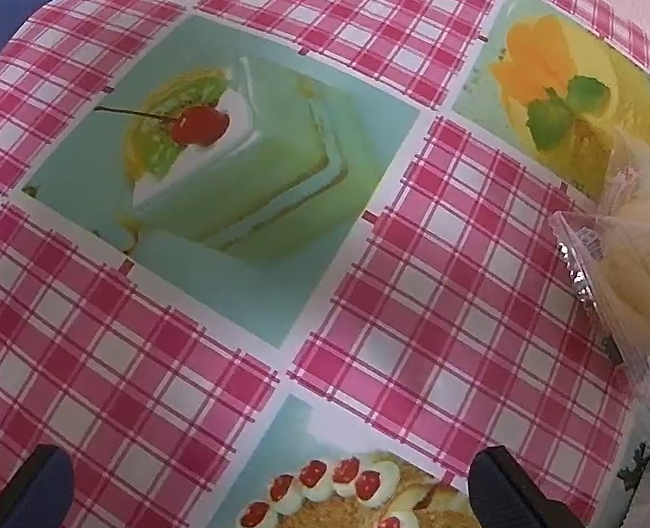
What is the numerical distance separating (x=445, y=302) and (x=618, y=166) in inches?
3.92

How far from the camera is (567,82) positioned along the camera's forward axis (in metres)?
0.203

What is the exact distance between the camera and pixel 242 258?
152 millimetres

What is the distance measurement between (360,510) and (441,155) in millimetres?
130

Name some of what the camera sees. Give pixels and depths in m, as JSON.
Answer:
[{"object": "bench", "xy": [147, 325], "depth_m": 0.140}]

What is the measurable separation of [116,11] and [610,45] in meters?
0.263

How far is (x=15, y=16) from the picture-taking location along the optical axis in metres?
0.189

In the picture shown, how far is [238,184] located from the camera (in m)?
0.162

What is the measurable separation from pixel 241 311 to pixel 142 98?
0.097 metres

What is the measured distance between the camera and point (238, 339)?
143 millimetres

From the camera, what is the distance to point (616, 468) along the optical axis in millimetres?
143

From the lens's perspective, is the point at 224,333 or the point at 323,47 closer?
the point at 224,333

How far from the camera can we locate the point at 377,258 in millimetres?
159

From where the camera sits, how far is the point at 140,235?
0.150 metres

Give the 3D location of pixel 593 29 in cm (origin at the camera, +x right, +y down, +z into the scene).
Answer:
(15.7, -13.7, 21.8)

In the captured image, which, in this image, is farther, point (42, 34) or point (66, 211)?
point (42, 34)

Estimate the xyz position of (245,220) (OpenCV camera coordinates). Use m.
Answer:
(-0.026, -0.015, 0.157)

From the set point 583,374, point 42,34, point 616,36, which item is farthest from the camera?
point 616,36
